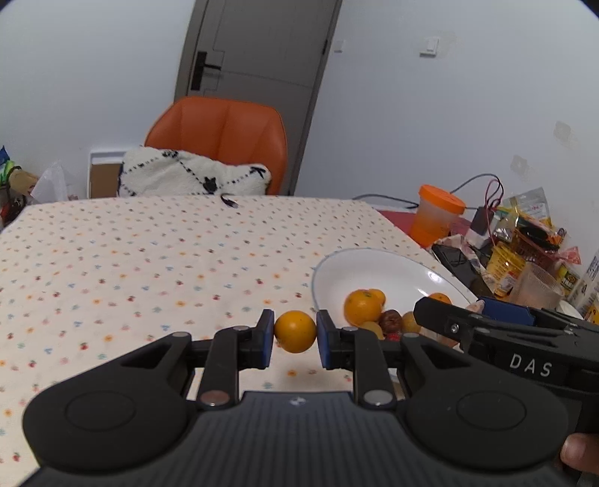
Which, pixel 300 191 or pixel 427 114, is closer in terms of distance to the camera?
pixel 427 114

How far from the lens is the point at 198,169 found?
765mm

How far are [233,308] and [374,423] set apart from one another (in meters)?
0.230

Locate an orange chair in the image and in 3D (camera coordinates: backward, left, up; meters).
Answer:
[225,139], at (-0.863, 0.243, 0.373)

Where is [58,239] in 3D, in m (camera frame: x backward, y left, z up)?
(-0.273, 0.324, 0.015)

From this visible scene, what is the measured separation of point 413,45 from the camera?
919 mm

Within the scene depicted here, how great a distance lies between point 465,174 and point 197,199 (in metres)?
0.885

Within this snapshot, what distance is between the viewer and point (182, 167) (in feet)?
2.425

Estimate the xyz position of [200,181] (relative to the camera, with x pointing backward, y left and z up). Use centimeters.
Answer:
(-76.5, 28.4, 20.1)

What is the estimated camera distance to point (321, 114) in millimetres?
1610

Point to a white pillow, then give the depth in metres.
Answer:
(191, 176), 0.752 metres

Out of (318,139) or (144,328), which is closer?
(144,328)

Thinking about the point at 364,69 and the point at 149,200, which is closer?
the point at 149,200

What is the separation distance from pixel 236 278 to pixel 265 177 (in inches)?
22.18

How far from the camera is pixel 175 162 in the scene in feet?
2.394

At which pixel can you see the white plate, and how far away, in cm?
(374,262), 34.5 cm

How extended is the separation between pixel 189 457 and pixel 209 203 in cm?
45.4

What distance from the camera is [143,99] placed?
1.209 metres

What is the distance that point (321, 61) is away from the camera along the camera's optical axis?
1.496 m

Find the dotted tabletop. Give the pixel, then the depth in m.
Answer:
(150, 262), 0.291 m

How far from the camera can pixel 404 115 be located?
1.053 meters
